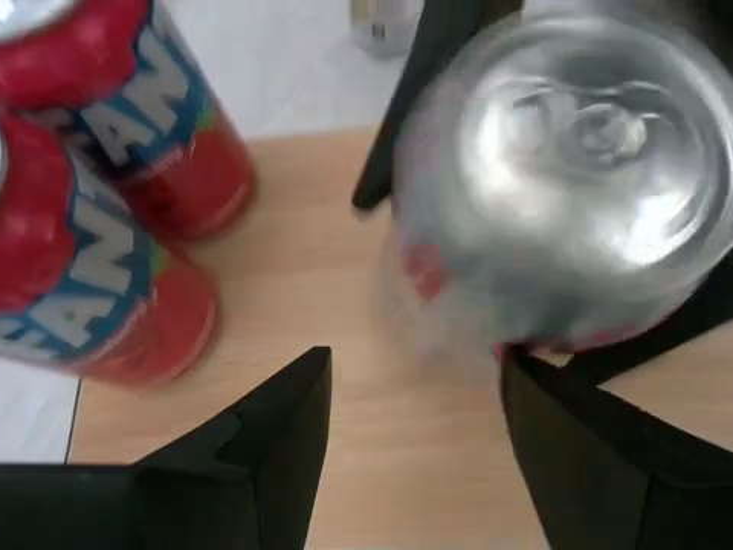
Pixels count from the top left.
Measured in 3D, the distance from point 156,159 to the silver can at 573,182 is 0.151m.
Going straight from point 495,526 to point 12,297 covers 0.171m.
A string stretched from point 370,509 to point 510,466 would measure 0.056m.
Taking depth into account, point 329,69 and point 544,205 are 0.284m apart.
